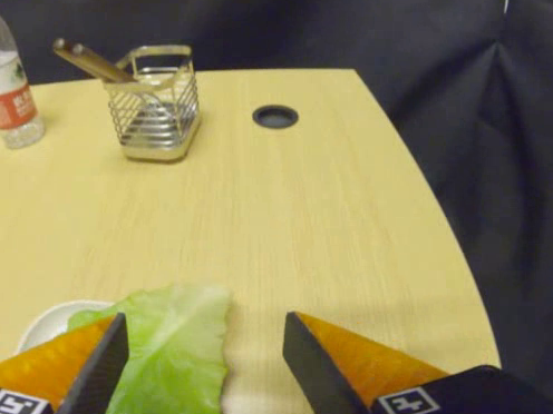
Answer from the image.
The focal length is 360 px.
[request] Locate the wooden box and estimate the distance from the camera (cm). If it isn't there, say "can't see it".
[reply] can't see it
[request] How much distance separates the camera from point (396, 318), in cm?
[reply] 23.7 cm
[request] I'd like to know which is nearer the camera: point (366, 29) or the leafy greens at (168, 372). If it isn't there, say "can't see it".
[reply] the leafy greens at (168, 372)
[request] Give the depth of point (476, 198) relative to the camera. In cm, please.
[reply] 73.6 cm
